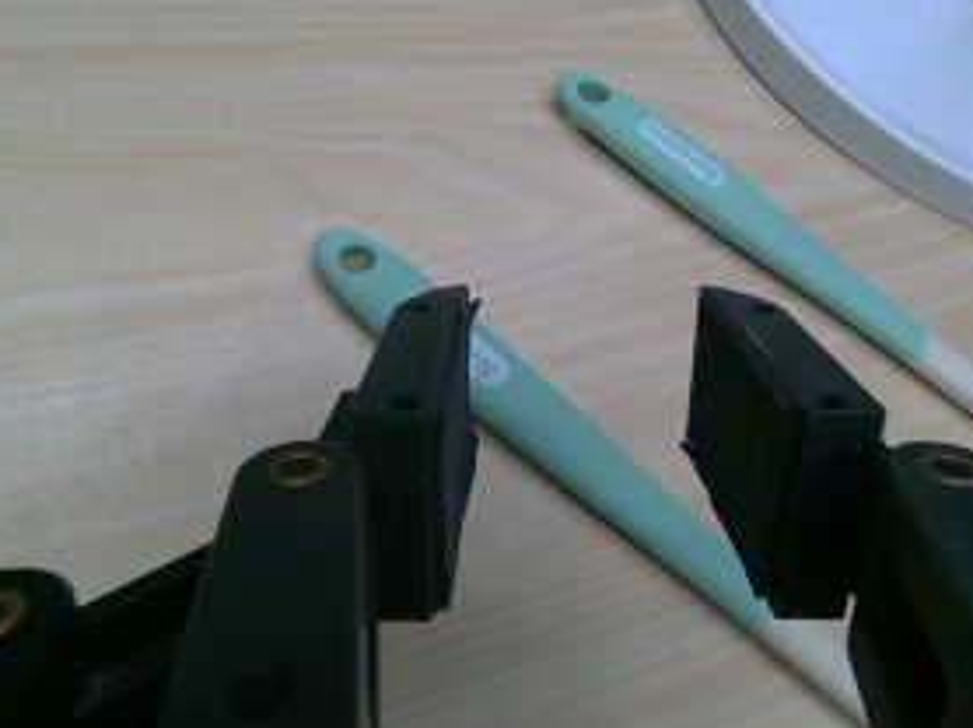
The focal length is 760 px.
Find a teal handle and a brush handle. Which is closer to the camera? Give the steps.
Teal handle: at (663, 152), depth ~ 17.9 cm
Brush handle: at (372, 278), depth ~ 14.5 cm
Compare the depths: 14.5 < 17.9
Answer: brush handle
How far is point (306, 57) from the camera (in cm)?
17.3
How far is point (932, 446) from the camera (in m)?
0.078
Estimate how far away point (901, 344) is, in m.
0.175
